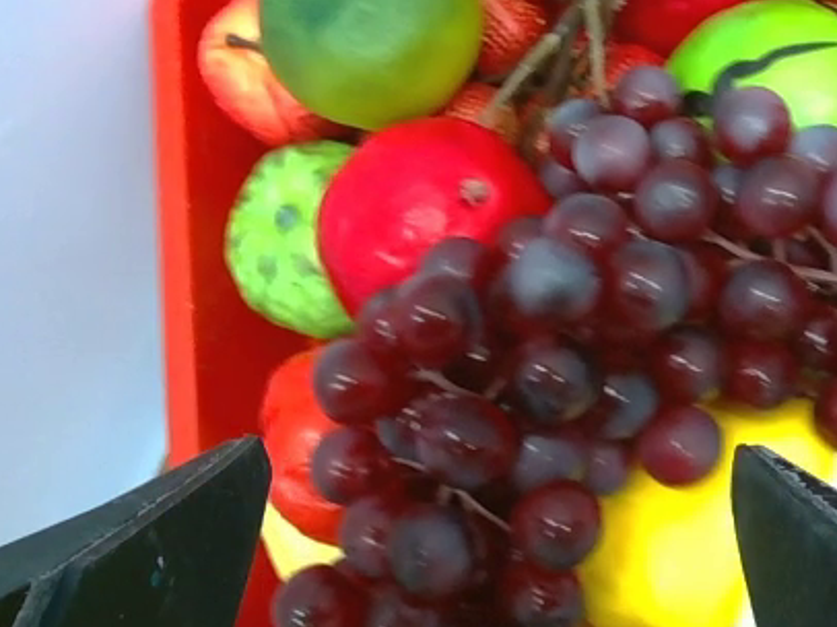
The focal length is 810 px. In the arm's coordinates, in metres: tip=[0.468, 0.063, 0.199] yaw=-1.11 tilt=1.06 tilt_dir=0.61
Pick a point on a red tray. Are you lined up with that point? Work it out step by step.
Red tray: pixel (223, 351)
Spot straight below the gripper: (539, 466)
Error right in the image ≈ -0.142 m
Error up in the image ≈ 0.045 m
Image right, in the arm's axes = (cos(yaw), sin(yaw)) = (cos(-1.11), sin(-1.11)) = (0.445, -0.896)
Image up, in the arm's axes = (-sin(yaw), cos(yaw)) = (0.896, 0.445)
Move = error right × image right + error up × image up = -0.142 × (0.445, -0.896) + 0.045 × (0.896, 0.445) = (-0.023, 0.147) m
Goal = tip + move = (0.468, 0.063) + (-0.023, 0.147) = (0.445, 0.210) m
Length of the move = √((-0.023)² + 0.147²) = 0.149 m
Lined up (within 0.02 m)? 0.149 ≥ 0.02, so no
